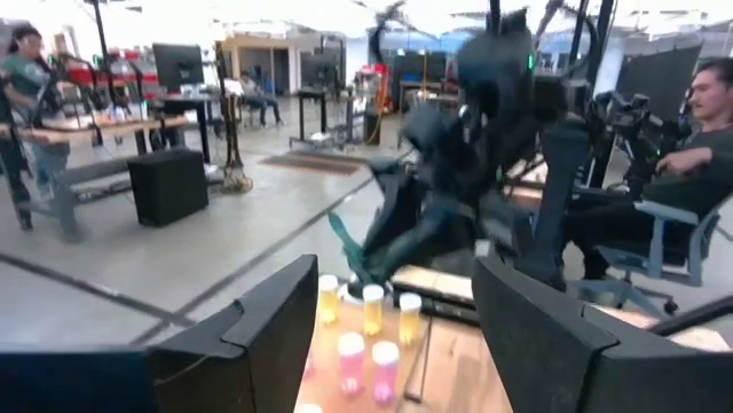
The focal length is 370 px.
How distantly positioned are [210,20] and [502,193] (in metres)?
5.97

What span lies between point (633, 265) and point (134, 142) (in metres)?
4.57

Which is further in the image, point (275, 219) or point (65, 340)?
point (275, 219)

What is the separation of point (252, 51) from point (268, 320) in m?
6.20

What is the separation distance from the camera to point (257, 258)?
9.009ft

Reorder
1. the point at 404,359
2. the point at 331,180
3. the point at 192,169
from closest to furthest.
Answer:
the point at 404,359
the point at 192,169
the point at 331,180

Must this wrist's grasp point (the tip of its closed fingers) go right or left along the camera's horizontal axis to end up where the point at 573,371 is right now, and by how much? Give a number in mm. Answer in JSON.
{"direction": "right", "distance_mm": 26}

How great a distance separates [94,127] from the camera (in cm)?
286.7

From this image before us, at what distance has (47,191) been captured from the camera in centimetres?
286.7

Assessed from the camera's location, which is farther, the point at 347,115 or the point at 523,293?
the point at 347,115

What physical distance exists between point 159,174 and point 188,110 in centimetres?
138.3

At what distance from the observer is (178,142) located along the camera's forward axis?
3.86 m

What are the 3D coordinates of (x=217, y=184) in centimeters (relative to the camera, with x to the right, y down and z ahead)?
(-171.2, -28.6, 417.6)

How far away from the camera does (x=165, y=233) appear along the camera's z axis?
304.6 centimetres

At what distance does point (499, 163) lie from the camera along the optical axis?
0.36 meters

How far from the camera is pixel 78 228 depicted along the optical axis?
3.05 m

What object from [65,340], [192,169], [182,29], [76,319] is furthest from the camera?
[182,29]

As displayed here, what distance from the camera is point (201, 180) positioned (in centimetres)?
343.8

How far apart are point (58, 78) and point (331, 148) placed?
12.310ft

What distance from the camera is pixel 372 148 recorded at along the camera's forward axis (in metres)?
6.17

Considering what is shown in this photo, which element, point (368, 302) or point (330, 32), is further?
point (330, 32)

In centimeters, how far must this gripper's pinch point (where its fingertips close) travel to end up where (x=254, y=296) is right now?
4.7

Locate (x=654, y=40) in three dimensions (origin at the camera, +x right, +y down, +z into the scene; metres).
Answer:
(3.207, -1.891, 4.116)

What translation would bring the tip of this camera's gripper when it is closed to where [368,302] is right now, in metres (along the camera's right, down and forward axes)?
(-0.011, 0.101, 0.373)

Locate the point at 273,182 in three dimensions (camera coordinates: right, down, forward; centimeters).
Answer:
(-113.6, -31.5, 441.3)

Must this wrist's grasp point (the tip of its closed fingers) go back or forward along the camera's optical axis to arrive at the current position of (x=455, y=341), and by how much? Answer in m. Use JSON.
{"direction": "forward", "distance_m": 0.599}

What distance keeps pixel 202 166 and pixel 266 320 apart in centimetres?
370.2
